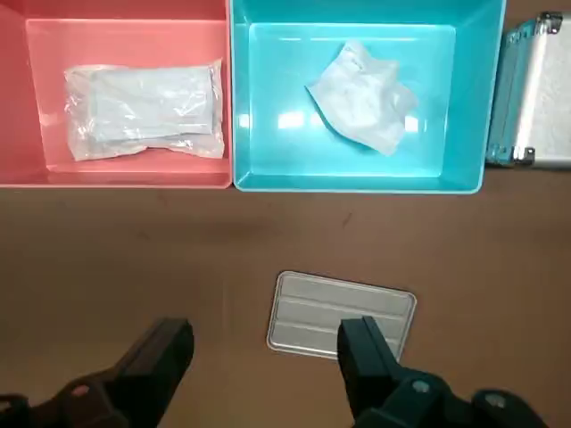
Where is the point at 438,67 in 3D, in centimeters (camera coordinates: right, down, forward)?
(22.1, -22.1, 50.3)

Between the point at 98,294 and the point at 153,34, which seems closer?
the point at 153,34

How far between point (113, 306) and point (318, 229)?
377mm

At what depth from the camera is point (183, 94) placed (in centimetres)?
47.8

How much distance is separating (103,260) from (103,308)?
0.087 meters

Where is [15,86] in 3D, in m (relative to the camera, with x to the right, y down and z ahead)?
(-0.381, -0.183, 0.479)

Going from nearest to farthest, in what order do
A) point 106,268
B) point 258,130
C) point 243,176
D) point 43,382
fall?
point 243,176, point 258,130, point 106,268, point 43,382

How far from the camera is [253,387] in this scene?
626 millimetres

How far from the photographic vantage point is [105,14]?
47.8 centimetres

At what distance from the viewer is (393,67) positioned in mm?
469

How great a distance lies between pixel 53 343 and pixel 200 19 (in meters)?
0.598

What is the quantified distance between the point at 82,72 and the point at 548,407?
3.138ft

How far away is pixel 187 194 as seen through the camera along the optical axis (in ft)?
1.803

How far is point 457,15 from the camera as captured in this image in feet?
1.516

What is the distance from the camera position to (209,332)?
60.2 cm

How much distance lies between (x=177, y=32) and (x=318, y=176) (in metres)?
0.292

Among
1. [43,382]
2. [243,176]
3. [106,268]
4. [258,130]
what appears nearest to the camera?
[243,176]

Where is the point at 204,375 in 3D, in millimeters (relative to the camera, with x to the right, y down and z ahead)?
(-151, 287, 622)

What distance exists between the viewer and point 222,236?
0.564 m

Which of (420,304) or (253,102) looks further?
(420,304)

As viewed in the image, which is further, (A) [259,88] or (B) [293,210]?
(B) [293,210]

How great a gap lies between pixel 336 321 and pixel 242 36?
466 millimetres

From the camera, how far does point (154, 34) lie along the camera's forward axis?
0.494 m
